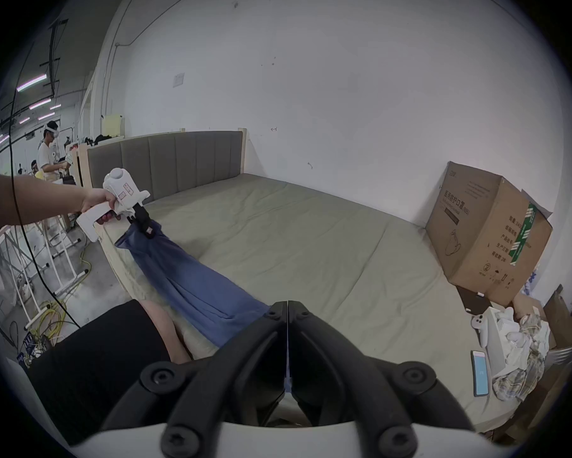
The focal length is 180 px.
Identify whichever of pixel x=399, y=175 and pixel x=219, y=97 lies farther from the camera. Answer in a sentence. That's pixel x=219, y=97.
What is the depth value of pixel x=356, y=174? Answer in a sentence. Pixel x=356, y=174 sits about 1116 mm away.
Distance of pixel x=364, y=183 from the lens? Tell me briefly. 1116 mm, roughly.
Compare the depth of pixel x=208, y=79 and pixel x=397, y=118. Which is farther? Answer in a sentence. I think pixel x=208, y=79.
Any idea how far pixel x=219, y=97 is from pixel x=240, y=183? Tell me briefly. About 931 mm apart.
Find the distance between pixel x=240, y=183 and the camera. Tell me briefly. 1185 mm or so.
